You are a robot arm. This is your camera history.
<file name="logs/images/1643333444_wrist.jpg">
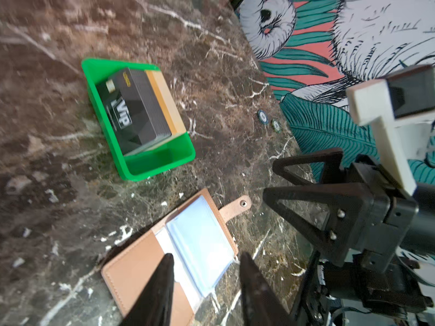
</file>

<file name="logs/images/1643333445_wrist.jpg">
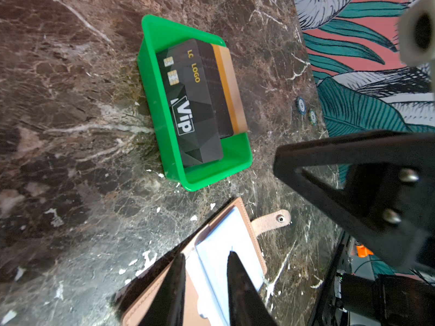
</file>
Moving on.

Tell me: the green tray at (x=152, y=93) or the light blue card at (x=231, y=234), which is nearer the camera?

green tray

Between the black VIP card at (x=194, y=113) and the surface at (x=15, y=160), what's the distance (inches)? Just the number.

4.9

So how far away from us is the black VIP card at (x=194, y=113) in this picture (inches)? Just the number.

6.2

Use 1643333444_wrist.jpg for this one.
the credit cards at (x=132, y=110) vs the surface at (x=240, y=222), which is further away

surface at (x=240, y=222)

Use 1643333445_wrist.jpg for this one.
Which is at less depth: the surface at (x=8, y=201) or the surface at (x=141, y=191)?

surface at (x=8, y=201)

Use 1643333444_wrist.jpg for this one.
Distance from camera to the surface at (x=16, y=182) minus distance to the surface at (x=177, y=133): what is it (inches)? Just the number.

-3.2

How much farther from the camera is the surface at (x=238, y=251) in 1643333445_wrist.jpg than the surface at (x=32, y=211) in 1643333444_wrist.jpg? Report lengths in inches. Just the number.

2.6

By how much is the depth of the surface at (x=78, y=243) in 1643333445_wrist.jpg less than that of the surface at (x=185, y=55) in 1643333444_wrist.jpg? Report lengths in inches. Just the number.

9.2

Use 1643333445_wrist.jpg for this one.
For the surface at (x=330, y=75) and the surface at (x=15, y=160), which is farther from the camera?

surface at (x=330, y=75)

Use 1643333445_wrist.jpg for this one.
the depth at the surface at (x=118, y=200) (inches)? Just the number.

5.5

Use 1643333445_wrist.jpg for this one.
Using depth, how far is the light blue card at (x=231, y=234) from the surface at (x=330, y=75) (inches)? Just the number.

22.1

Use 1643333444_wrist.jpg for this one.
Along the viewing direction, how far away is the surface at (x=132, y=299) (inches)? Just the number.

6.7

